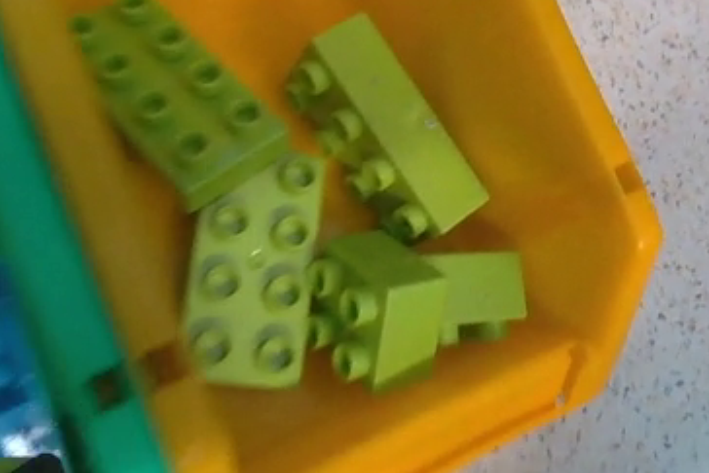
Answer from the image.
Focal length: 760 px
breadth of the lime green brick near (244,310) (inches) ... 1.1
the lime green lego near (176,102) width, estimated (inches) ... 1.1
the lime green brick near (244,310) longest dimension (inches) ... 2.1
